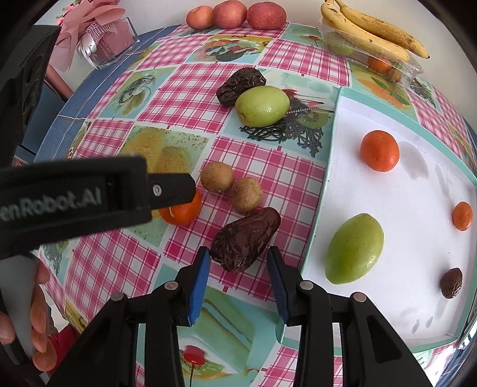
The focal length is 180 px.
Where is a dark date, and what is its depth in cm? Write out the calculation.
Pixel: (245, 239)
Endpoints: (230, 222), (263, 251)
Size in pixels = sqrt((263 - 230)**2 + (251 - 222)**2) = 44 px
Real size ~ 2.9 cm
Depth = focal length * real size / size in pixels = 180 * 2.9 / 44 = 11.9 cm
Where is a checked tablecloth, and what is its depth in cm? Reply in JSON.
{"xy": [185, 98], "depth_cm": 19.2}
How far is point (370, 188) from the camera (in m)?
0.132
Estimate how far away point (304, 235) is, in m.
0.135
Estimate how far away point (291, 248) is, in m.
0.134
